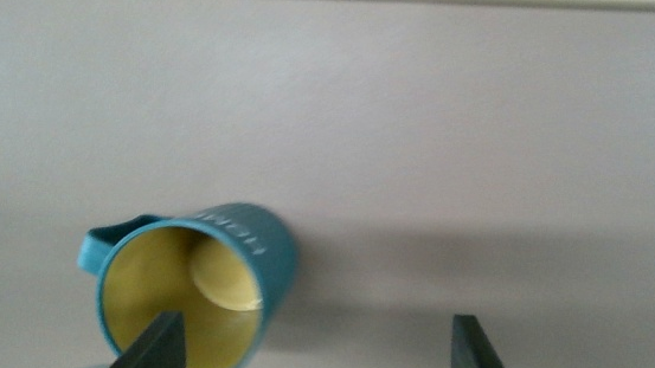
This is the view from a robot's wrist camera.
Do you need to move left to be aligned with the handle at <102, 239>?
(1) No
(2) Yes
2
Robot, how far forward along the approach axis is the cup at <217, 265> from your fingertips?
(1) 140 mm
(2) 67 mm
1
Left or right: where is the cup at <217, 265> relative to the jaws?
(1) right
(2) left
2
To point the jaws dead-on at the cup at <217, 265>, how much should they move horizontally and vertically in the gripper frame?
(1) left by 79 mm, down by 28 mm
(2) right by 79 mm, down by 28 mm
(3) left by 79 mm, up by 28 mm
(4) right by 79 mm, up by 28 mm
1
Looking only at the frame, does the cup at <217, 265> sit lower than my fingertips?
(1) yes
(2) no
2
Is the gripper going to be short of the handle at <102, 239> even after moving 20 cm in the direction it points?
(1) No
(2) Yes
1
